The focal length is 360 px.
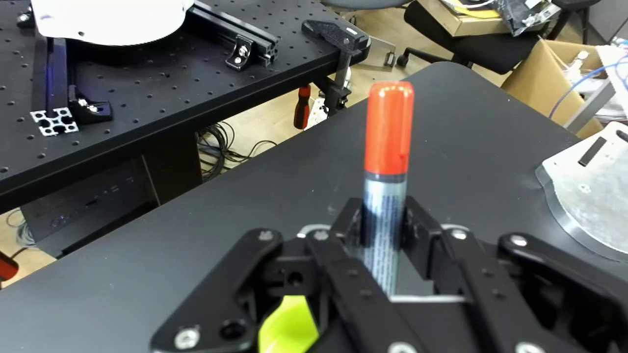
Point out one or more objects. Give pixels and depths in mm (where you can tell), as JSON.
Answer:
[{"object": "mug", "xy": [289, 328]}, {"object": "sharpie", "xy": [389, 128], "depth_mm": 143}]

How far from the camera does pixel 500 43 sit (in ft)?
4.62

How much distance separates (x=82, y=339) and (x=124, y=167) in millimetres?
526

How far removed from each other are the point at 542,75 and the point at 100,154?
1.49m

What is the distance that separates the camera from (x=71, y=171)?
1.174ft

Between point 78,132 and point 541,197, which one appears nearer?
point 78,132

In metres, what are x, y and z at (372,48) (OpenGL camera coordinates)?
(0.330, 0.760, -2.109)

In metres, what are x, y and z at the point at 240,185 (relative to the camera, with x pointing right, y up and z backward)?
(-0.090, -0.008, -0.433)

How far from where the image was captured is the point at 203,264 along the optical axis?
0.36 m

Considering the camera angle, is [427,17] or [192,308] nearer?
[192,308]

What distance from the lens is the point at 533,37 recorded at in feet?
4.83

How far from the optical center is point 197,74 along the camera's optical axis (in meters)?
0.45

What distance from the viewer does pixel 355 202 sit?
6.28 inches

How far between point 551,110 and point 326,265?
1.46 metres

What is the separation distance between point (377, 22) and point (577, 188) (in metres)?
2.12

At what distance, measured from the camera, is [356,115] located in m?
0.54

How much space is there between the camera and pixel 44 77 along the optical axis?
0.37 m

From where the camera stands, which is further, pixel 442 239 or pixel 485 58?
pixel 485 58
